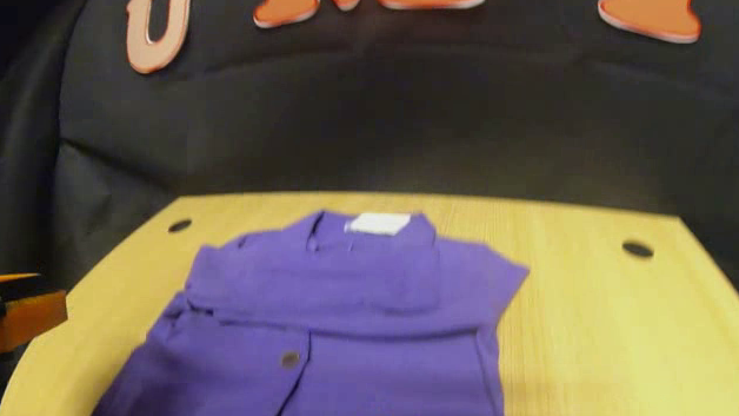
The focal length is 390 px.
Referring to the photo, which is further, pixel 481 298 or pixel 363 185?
pixel 363 185

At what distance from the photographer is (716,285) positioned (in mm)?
348

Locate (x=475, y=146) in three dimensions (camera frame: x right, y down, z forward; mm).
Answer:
(166, -117, 596)

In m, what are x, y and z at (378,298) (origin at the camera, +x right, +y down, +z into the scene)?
(0.008, 0.111, 0.403)

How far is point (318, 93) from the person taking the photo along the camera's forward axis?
0.607 meters

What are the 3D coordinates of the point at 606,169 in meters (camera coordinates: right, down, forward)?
(0.382, -0.092, 0.541)

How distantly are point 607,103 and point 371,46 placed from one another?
1.204 feet

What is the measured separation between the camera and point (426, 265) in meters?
0.469

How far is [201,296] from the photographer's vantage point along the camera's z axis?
1.393 ft

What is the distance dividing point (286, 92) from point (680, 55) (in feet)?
2.030

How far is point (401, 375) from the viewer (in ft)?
0.928

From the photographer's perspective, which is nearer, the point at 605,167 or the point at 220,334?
the point at 220,334

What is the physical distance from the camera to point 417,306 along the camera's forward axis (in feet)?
1.267

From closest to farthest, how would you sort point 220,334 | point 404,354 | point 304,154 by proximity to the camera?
point 404,354 < point 220,334 < point 304,154

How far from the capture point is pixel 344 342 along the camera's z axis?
0.331 metres

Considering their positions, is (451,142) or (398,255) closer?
(398,255)

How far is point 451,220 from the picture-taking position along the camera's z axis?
59.2cm

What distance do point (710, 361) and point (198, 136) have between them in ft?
3.010

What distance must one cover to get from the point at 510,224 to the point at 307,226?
0.317m

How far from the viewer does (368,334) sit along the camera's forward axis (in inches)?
13.16

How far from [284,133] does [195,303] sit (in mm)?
380

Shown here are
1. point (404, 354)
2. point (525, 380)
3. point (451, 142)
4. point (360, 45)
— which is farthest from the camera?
point (451, 142)

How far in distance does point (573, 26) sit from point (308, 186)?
552mm
